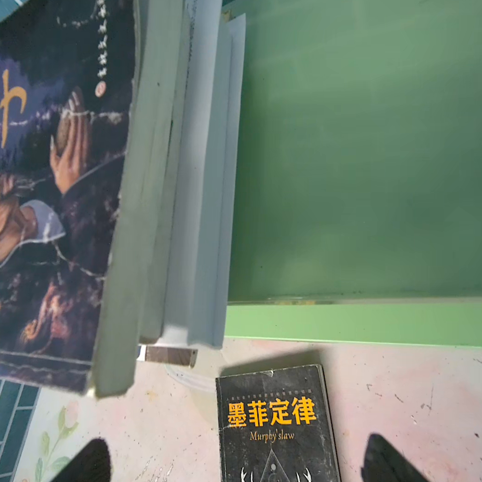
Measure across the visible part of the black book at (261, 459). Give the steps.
Physical size ≈ 14.3 cm
Edges: (221, 465), (335, 450)
Apparent size = √((335 − 221)² + (465 − 450)²) = 115 px
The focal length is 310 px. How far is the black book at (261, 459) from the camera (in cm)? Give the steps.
Depth = focal length × physical size / apparent size = 310 × 14.3 / 115 = 38.5 cm
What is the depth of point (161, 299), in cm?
11.5
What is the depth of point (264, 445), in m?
0.38
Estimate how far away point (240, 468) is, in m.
0.38
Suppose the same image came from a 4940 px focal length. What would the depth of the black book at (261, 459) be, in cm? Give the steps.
Depth = focal length × physical size / apparent size = 4940 × 14.3 / 115 = 614.3 cm
